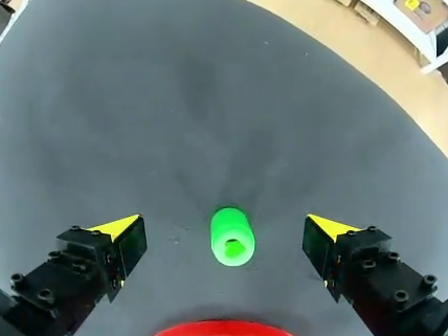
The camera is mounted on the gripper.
The estimated depth of the green cylinder near (233,235) from the camera is 11.4 cm.
From the lens, pixel (338,107) is about 16.4 cm away.
In camera coordinates, pixel (222,330) has a depth of 15.3 cm.
Pixel (144,33) has a depth from the camera of 16.6 cm.
Looking through the camera, pixel (305,162) is about 16.3 cm away.
A straight line from the green cylinder near (233,235) to pixel (223,242) would be 0.6 cm long.
From where the picture was taken, pixel (341,21) is about 90.2 cm away.
